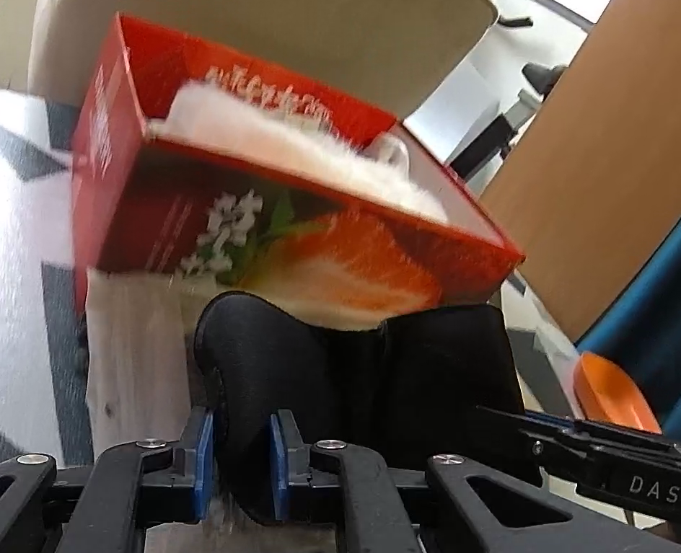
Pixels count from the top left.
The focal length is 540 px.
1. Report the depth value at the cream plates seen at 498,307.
not in frame
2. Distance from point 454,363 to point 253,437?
roughly 115mm
